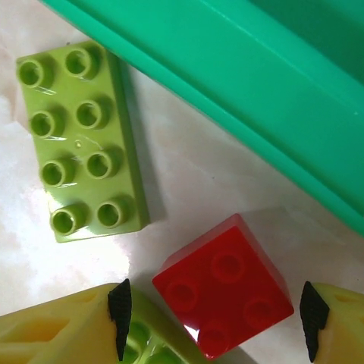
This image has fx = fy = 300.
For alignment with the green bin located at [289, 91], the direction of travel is right.
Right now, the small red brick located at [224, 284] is 0.4 inches from the gripper tips.
